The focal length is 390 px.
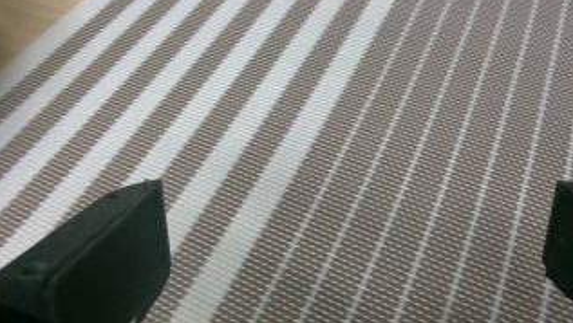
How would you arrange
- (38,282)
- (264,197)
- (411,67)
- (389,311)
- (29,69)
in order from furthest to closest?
(29,69) → (411,67) → (264,197) → (389,311) → (38,282)

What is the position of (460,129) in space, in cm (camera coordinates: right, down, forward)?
(6.7, -1.2, 14.5)

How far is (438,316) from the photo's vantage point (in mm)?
111

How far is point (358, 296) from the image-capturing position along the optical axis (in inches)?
4.62

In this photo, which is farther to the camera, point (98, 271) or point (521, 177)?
point (521, 177)

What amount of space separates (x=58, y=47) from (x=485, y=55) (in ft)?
0.647

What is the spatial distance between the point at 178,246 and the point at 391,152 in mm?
82

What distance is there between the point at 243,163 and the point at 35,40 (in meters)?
0.132

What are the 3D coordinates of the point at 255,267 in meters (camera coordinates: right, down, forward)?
(-0.010, 0.034, 0.126)

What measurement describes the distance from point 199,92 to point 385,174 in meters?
0.085

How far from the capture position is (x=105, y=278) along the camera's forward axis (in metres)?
0.068

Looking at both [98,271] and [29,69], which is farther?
[29,69]

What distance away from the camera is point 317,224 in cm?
13.2

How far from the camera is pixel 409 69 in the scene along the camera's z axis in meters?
0.165

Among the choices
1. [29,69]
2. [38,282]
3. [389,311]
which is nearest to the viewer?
[38,282]

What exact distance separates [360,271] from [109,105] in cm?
12.4

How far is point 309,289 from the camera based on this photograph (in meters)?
0.121

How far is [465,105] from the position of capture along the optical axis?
0.495ft

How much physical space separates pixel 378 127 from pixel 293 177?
0.127 feet

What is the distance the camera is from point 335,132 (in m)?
0.151

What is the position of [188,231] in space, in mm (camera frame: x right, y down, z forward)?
(-33, 24, 136)

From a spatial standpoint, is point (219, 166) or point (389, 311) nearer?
point (389, 311)

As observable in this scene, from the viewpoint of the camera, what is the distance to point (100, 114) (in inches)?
6.70
